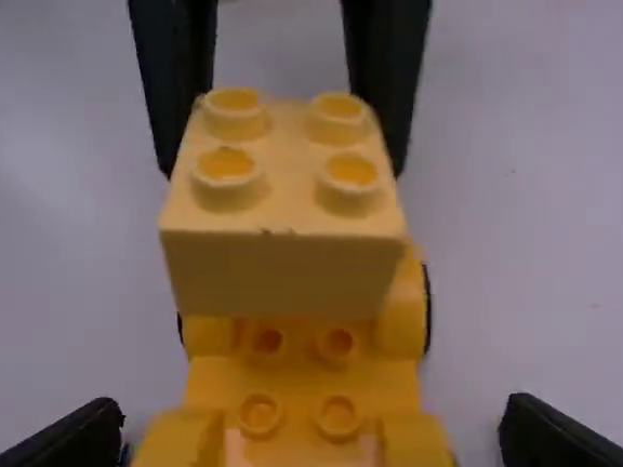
### Does the block surpass 1 cm in width? Reply YES or NO.
YES

